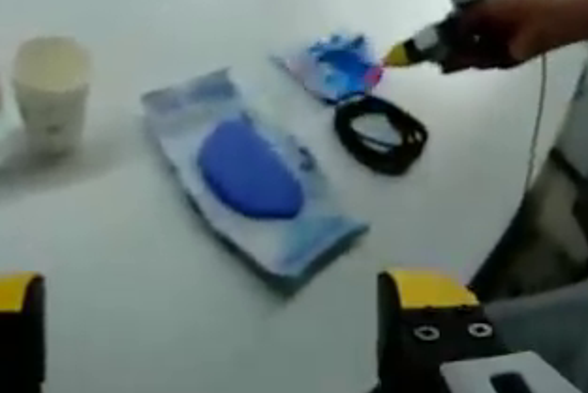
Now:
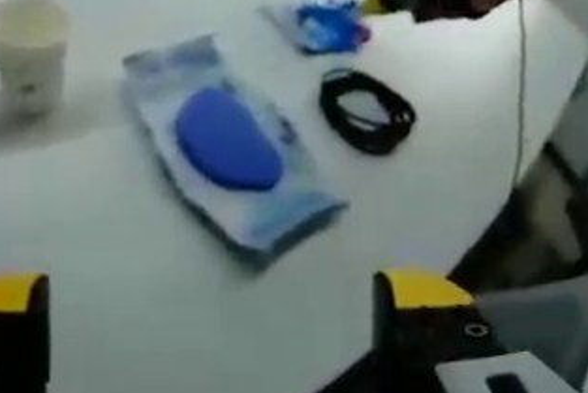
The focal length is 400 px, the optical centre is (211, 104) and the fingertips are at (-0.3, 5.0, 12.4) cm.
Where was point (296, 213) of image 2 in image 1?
[321, 238]
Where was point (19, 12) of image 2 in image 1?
[41, 54]
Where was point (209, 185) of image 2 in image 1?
[236, 216]
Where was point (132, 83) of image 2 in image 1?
[153, 120]
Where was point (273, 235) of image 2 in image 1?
[301, 262]
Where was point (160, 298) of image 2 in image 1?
[194, 329]
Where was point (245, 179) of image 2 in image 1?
[269, 208]
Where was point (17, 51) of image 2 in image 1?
[42, 94]
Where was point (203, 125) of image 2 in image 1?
[226, 157]
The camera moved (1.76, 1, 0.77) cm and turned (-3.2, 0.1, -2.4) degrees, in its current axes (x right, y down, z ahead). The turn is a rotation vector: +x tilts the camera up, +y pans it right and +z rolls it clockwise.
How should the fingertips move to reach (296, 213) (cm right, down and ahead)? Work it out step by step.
In image 1: (321, 238)
Lens distortion: too large to triangulate
Estimated depth ≈ 29.3 cm
Right of the camera ≈ 6.5 cm
Down from the camera ≈ 8.3 cm
Offset = (right, down, depth) - fingertips = (6.5, 8.3, 29.3) - (-0.3, 5.0, 12.4) = (6.8, 3.3, 16.9) cm
Between the fingers? no
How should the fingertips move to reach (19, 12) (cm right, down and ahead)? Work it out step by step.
In image 1: (41, 54)
Lens distortion: too large to triangulate
Estimated depth ≈ 28.9 cm
Right of the camera ≈ -15.4 cm
Down from the camera ≈ -7.4 cm
Offset = (right, down, depth) - fingertips = (-15.4, -7.4, 28.9) - (-0.3, 5.0, 12.4) = (-15.1, -12.4, 16.5) cm
Between the fingers? no
